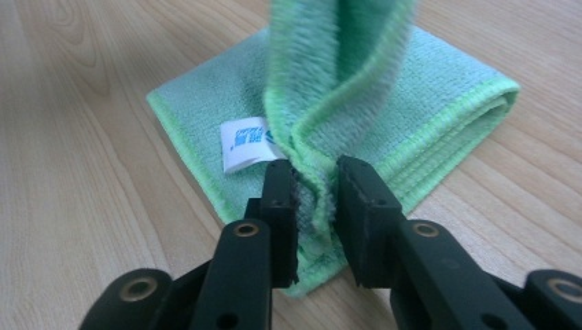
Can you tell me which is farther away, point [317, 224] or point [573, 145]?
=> point [573, 145]
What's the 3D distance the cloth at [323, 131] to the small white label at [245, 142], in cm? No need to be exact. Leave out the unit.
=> 3
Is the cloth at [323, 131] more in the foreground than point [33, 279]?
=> Yes
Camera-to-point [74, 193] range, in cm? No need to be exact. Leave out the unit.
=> 15
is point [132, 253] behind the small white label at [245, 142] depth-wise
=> Yes
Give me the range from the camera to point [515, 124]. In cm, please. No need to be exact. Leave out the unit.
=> 12
